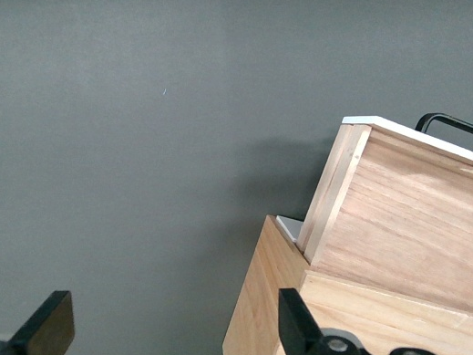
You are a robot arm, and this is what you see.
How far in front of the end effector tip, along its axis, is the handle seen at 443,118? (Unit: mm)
253
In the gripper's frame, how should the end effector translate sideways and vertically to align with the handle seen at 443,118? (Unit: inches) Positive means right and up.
[11.5, 4.4]
